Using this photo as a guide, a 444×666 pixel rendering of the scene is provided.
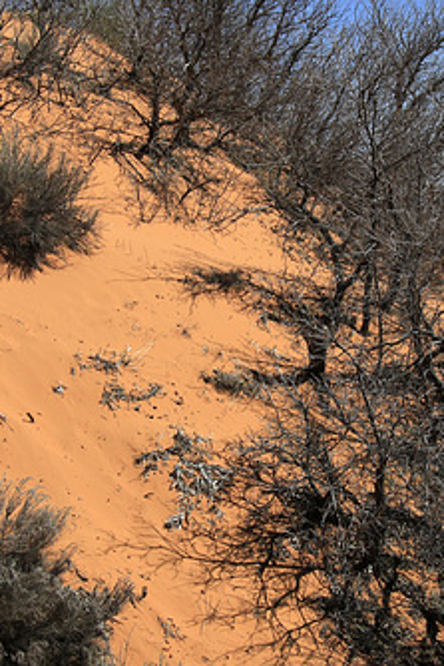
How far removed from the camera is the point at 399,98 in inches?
475

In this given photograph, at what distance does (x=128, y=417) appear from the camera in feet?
25.3

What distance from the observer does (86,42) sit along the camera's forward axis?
47.2 ft

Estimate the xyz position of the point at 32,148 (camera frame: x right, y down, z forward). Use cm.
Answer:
(-236, -231, 1104)

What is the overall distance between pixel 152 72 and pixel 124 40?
1.35 meters

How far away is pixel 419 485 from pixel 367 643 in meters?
1.55

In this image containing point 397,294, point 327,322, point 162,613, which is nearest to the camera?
point 162,613

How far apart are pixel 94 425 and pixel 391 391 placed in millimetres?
2787

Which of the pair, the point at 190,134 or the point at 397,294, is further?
the point at 190,134

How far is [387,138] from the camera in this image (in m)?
10.4

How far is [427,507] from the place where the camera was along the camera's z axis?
7.07 meters

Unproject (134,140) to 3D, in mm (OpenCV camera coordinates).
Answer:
(-1249, -2759, 12553)

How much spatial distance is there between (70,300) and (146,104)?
19.2 ft

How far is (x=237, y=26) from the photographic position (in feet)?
48.3

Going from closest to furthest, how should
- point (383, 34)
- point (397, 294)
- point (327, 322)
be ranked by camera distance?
point (397, 294) → point (327, 322) → point (383, 34)

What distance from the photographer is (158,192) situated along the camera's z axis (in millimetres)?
11863

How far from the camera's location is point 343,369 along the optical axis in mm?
9280

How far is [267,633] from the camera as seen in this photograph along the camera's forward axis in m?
6.37

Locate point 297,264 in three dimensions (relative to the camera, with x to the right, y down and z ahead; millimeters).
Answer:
(1014, -923, 11626)

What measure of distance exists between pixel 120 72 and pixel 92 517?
942cm

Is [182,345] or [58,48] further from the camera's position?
[58,48]

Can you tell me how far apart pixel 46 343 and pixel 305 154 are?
6515 millimetres

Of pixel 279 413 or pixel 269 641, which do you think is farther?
pixel 279 413
